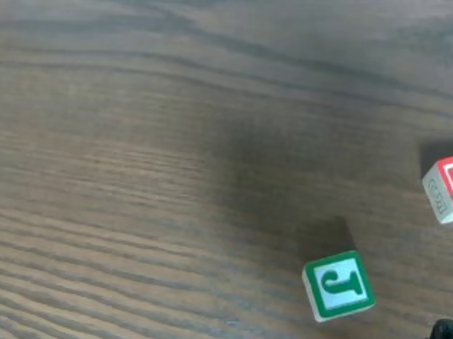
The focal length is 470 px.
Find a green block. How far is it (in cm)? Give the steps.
Pixel: (336, 277)
Edges: (308, 295), (366, 277)
Apparent size = sqrt((366 - 308)^2 + (295 - 277)^2) = 61 px
Physical size ≈ 3.2 cm
Depth = focal length * physical size / apparent size = 470 * 3.2 / 61 = 24.7 cm
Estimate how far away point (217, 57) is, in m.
0.342
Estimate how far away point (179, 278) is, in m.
0.291
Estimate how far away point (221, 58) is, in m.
0.341
